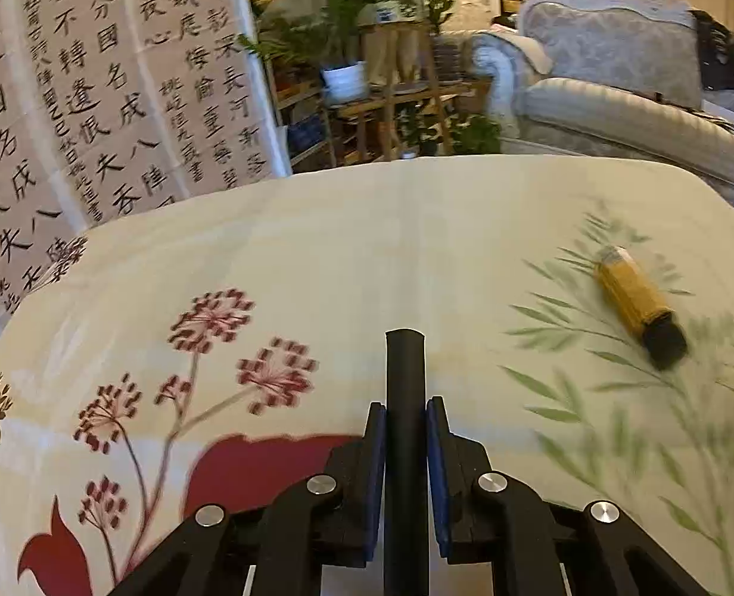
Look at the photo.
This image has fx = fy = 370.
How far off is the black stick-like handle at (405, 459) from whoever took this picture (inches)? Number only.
4.1
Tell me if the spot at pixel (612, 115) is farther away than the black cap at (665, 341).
Yes.
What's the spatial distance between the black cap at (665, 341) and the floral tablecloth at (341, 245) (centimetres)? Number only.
19.7
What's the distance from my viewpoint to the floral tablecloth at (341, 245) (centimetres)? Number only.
24.0
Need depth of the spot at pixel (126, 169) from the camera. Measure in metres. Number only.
0.713
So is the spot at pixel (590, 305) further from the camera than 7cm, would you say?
Yes.
